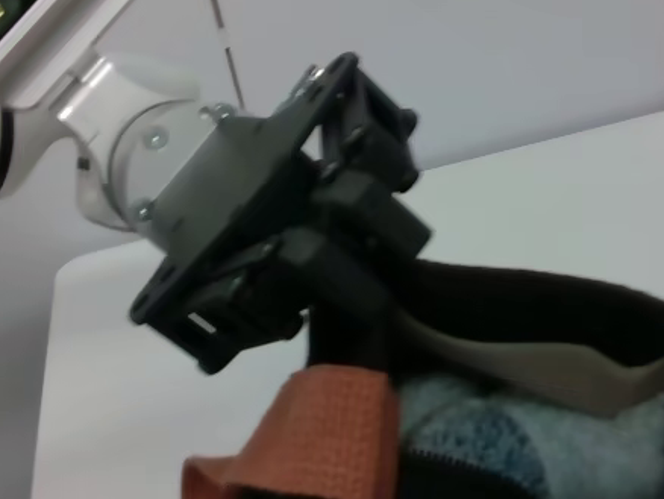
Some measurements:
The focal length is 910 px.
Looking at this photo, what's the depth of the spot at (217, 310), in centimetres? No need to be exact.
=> 21 centimetres
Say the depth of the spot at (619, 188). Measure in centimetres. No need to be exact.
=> 76 centimetres
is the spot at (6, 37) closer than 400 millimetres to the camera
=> yes
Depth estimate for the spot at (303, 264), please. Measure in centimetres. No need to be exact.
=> 18 centimetres
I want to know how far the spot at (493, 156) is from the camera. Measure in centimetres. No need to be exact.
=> 85 centimetres
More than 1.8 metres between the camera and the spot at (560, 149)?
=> no
